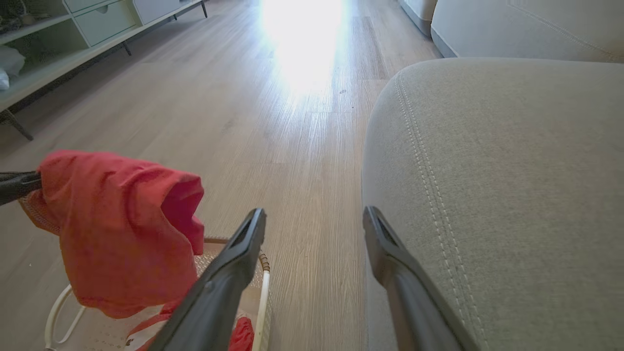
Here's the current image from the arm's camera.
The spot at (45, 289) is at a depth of 20.0 in.
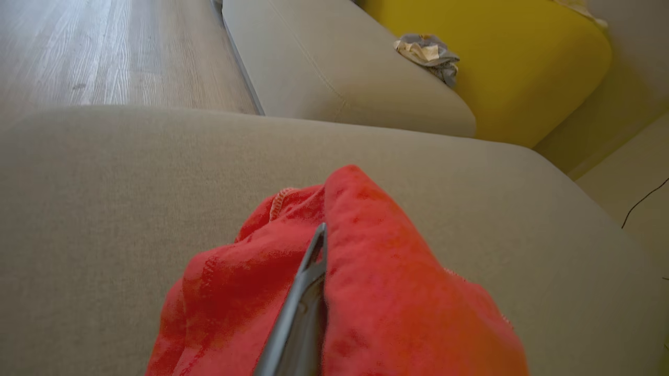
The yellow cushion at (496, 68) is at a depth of 28.6 in.
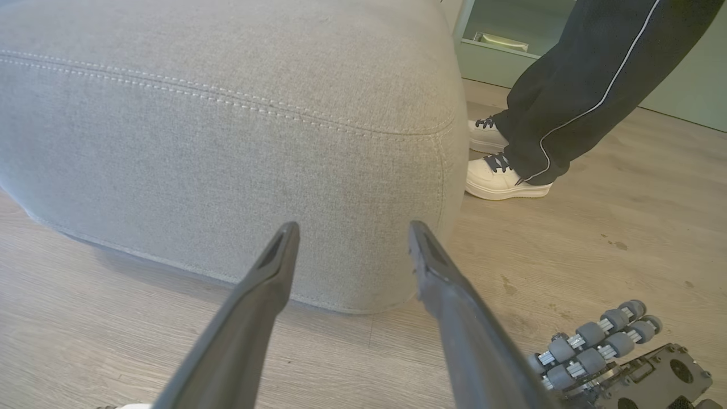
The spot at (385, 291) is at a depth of 11.6 in.
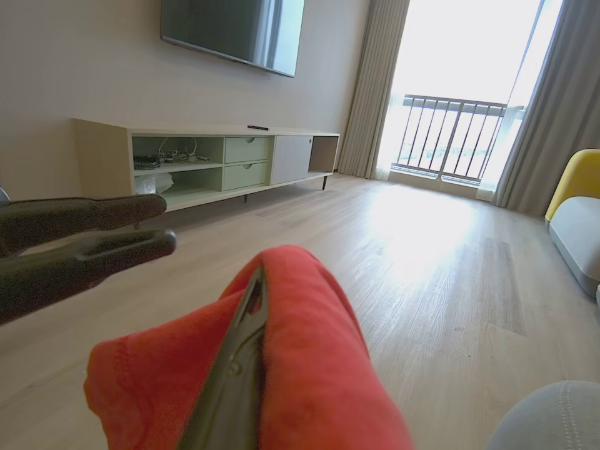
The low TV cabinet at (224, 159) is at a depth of 61.6 in.
